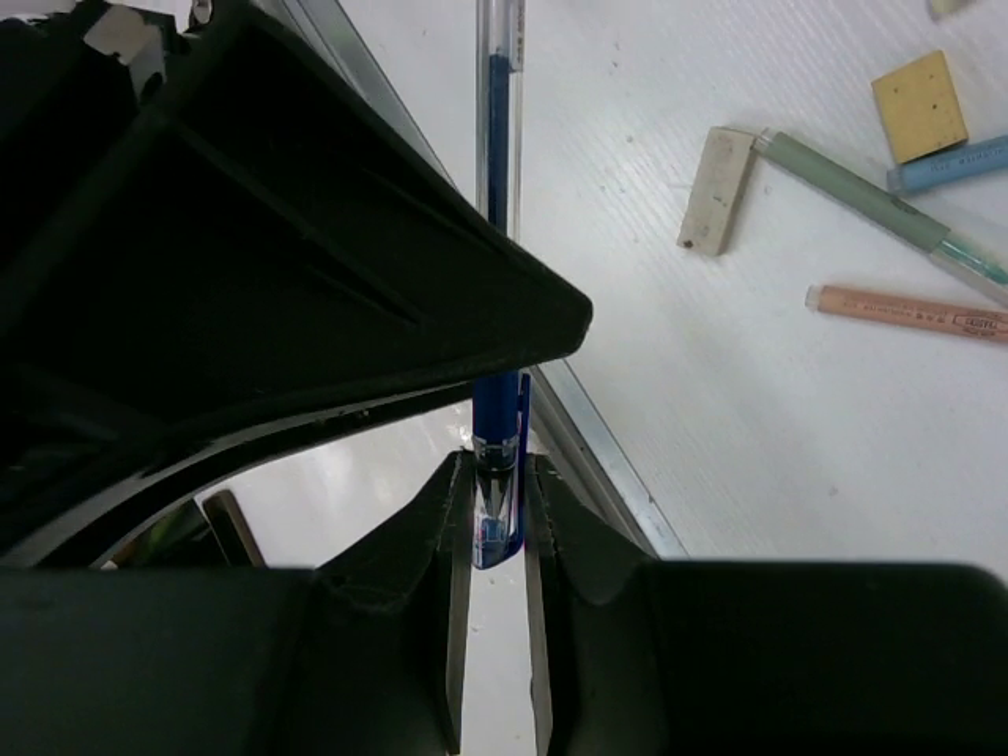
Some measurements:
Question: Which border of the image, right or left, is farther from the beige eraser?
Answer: Left.

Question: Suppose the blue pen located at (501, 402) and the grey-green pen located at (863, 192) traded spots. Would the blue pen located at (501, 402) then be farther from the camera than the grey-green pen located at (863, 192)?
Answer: Yes.

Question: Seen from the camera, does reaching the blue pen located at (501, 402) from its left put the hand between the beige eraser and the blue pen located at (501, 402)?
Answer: No.

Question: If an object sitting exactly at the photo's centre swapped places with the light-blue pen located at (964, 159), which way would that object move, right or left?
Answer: Right.

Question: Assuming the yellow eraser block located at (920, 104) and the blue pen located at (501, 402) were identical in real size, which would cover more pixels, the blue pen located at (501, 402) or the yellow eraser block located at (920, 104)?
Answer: The blue pen.

